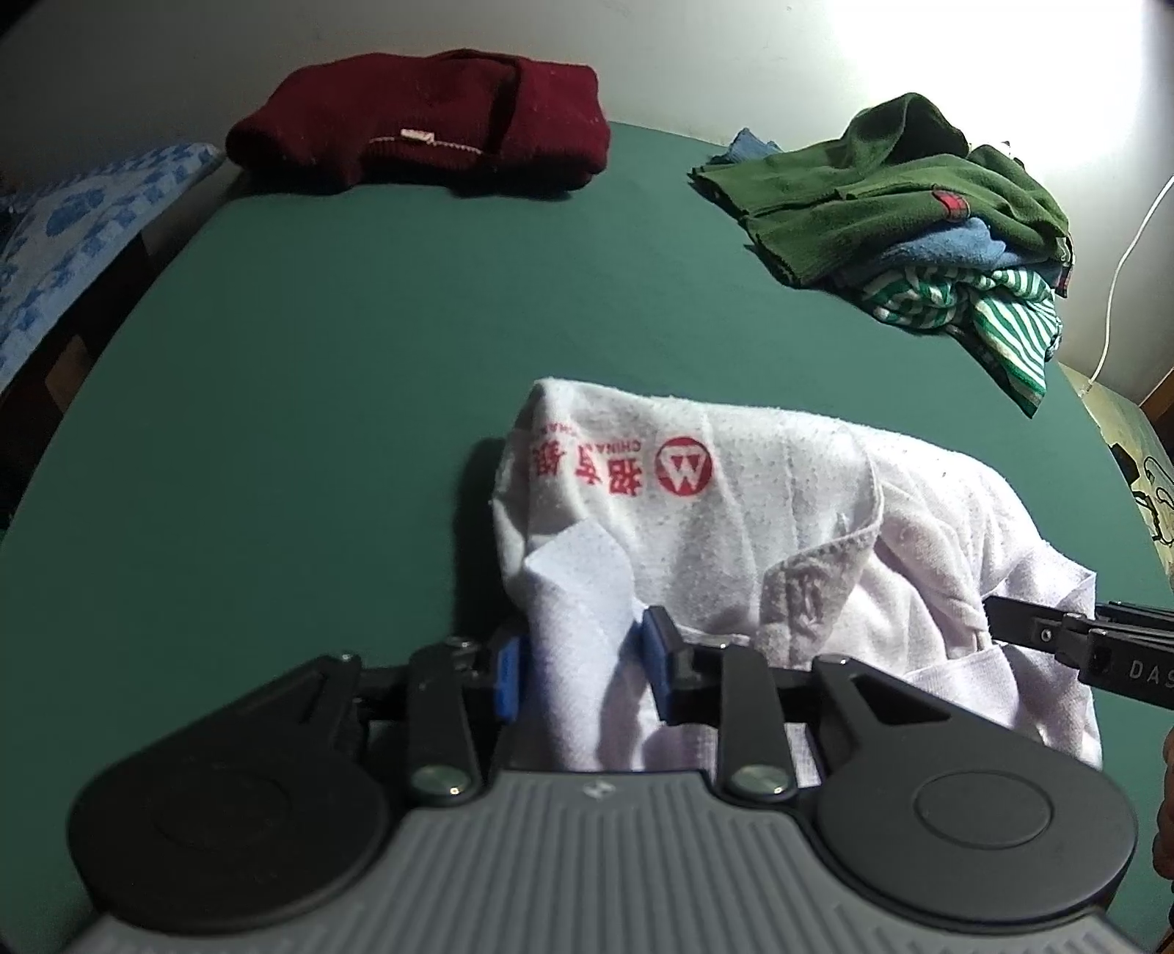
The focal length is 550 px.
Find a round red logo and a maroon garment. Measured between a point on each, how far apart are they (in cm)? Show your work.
Round red logo: at (682, 459), depth ~ 17.4 cm
Maroon garment: at (458, 111), depth ~ 31.3 cm
Offset in the image plane ~ 28.9 cm
Depth offset = 31.3 - 17.4 = 13.9 cm
Distance = sqrt(offset in the image plane**2 + depth offset**2) = sqrt(28.9**2 + 13.9**2) = 32.1 cm
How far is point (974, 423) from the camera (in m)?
0.31
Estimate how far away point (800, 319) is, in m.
0.32
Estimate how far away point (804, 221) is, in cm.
34.7
